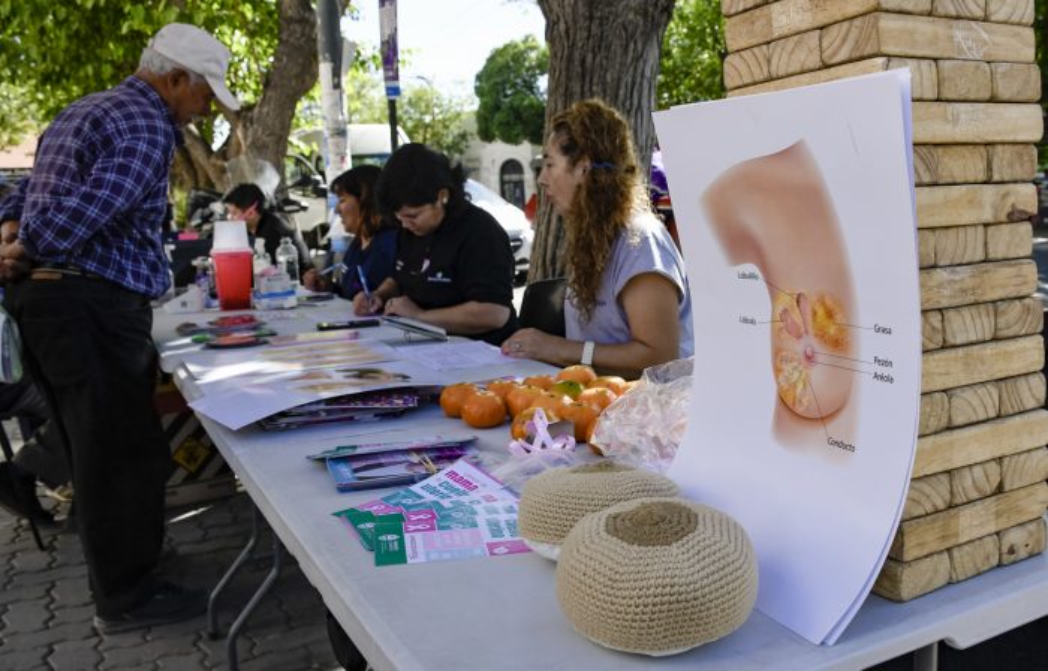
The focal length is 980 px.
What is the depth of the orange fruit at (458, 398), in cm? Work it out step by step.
Opposite edges: (441, 391), (476, 391)
Real size ≈ 7.4 cm
Size in the image = 476 - 441 = 35 px
Distance = focal length * real size / size in the image = 980 * 7.4 / 35 = 207.2 cm
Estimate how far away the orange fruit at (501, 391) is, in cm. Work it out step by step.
Opposite edges: (486, 384), (520, 384)
Real size ≈ 7.1 cm
Size in the image = 520 - 486 = 34 px
Distance = focal length * real size / size in the image = 980 * 7.1 / 34 = 204.6 cm
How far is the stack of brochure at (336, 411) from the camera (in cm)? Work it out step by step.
Opposite edges: (259, 421), (429, 400)
Real size ≈ 36.0 cm
Size in the image = sqrt((429 - 259)^2 + (421 - 400)^2) = 171 px
Distance = focal length * real size / size in the image = 980 * 36.0 / 171 = 206.3 cm
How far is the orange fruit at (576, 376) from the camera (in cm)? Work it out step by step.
Opposite edges: (557, 373), (596, 378)
Real size ≈ 8.8 cm
Size in the image = sqrt((596 - 557)^2 + (378 - 373)^2) = 39 px
Distance = focal length * real size / size in the image = 980 * 8.8 / 39 = 221.1 cm
